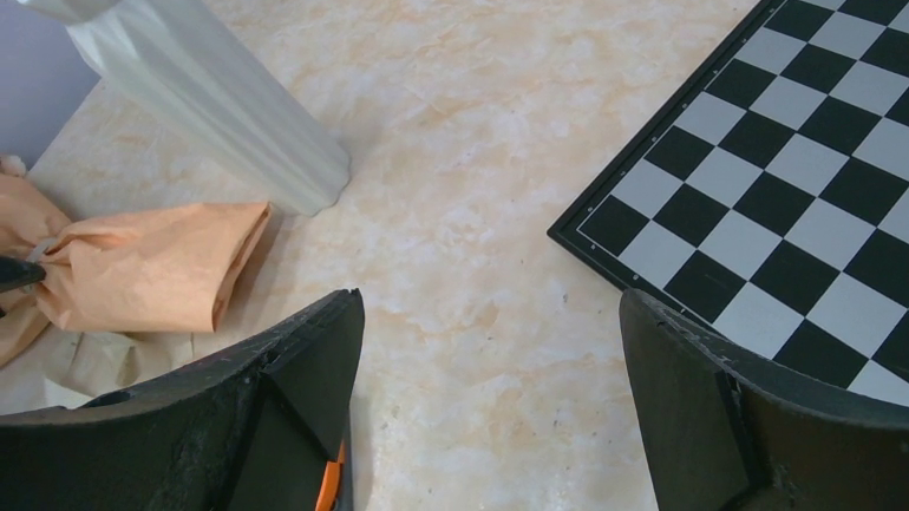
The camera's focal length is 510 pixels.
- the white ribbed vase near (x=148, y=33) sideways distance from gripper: 20.6 centimeters left
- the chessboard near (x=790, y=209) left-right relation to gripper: right
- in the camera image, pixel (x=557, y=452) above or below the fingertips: below
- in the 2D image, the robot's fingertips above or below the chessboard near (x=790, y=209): below
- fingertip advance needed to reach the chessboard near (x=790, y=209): 13.4 centimeters
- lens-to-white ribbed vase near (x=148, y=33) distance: 30.1 centimeters
